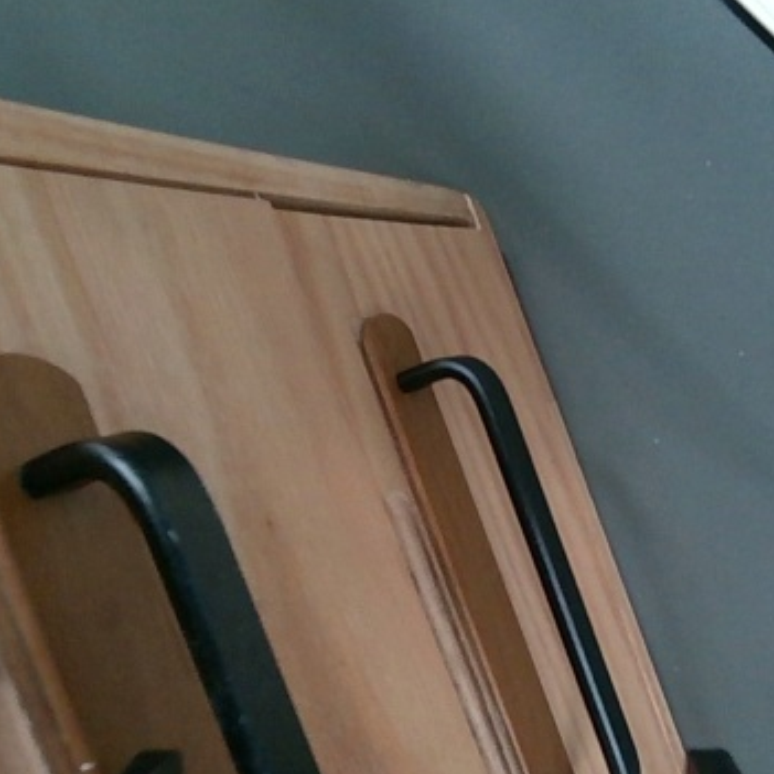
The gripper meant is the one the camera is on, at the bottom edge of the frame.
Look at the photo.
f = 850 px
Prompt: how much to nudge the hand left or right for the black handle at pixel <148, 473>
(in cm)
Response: Left 4.4cm.

